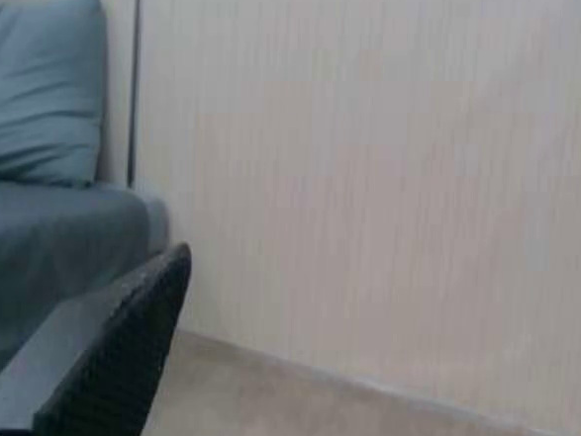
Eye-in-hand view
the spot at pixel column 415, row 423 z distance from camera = 111.5 centimeters.
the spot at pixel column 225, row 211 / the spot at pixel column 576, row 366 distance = 96.5 centimeters.
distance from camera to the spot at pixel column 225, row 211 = 138.6 centimeters.
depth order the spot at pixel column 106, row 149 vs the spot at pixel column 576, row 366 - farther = The spot at pixel column 106, row 149.
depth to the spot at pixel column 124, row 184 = 148.0 centimeters.
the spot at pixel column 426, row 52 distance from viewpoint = 112.9 centimeters.
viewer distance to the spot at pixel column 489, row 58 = 107.3 centimeters.
